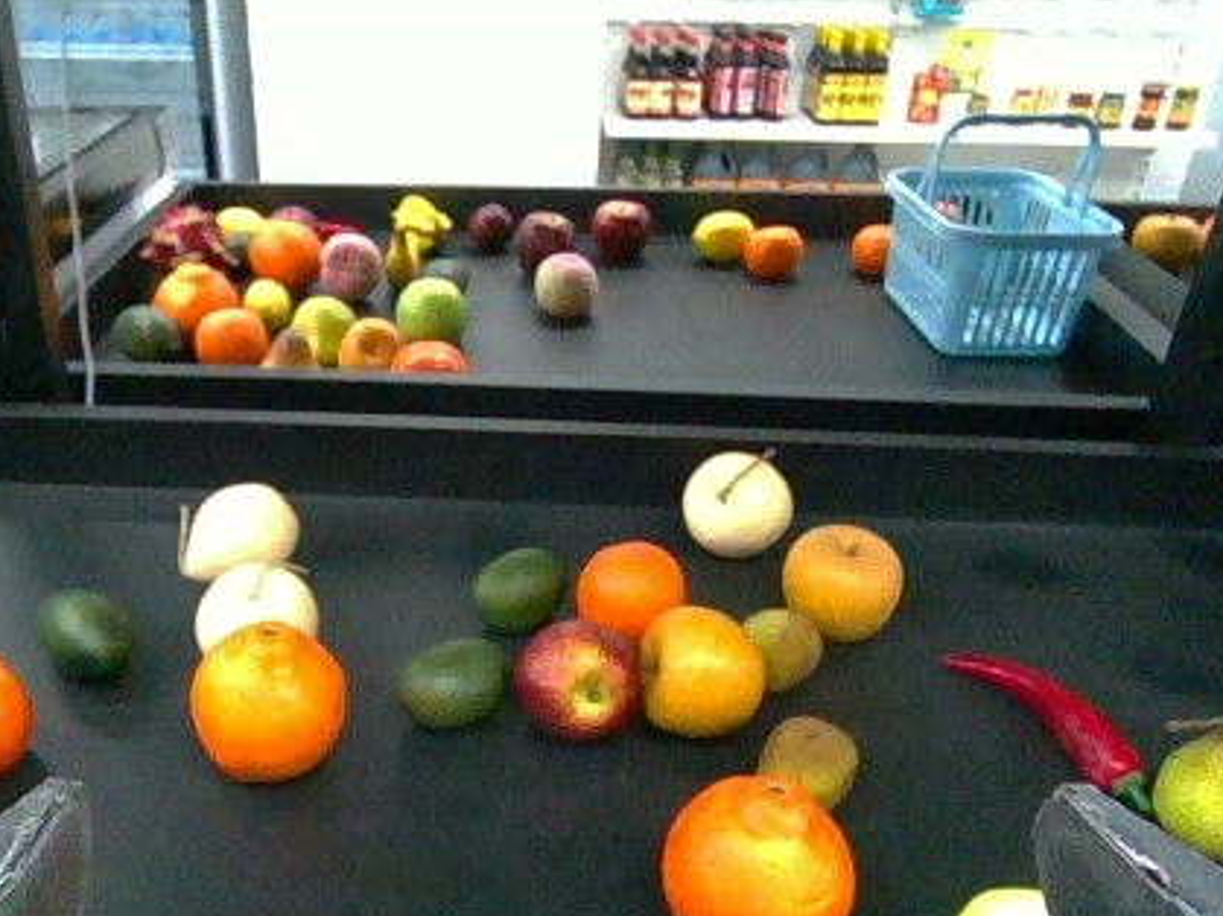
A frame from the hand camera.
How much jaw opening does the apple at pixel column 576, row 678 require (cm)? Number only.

8.1

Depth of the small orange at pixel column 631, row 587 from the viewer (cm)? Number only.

81.7

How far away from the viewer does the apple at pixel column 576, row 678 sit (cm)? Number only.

74.3

